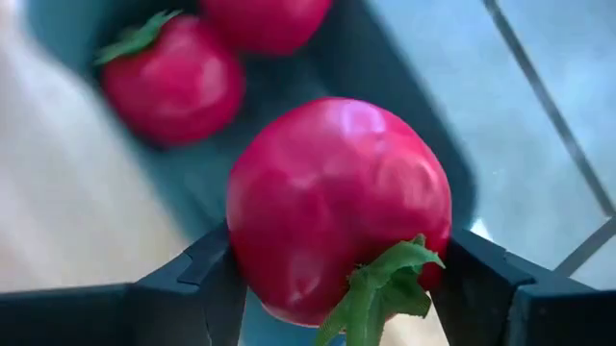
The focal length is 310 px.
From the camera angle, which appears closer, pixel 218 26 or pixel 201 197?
pixel 218 26

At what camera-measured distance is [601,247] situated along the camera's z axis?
11.21 inches

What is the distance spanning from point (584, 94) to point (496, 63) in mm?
106

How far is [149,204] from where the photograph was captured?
0.20m

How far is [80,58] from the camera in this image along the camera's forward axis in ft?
0.48

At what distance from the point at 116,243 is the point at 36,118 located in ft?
0.30

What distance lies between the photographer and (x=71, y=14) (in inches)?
5.52

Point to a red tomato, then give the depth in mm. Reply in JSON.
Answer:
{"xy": [337, 207], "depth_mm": 71}

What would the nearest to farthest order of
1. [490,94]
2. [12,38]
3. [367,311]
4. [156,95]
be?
[367,311] < [156,95] < [12,38] < [490,94]

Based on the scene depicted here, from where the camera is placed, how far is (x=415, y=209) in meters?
0.07

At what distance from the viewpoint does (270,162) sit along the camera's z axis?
0.249 feet

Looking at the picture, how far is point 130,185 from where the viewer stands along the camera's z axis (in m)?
0.20

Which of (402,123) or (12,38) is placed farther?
(12,38)

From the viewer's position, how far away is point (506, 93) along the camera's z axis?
0.927ft

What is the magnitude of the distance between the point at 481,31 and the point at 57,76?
1.103ft

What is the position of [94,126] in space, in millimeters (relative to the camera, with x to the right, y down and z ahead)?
(-138, -30, 195)

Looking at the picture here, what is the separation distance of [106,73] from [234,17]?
6.8 cm

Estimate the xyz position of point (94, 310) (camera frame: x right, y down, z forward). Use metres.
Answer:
(-0.024, 0.015, 0.034)
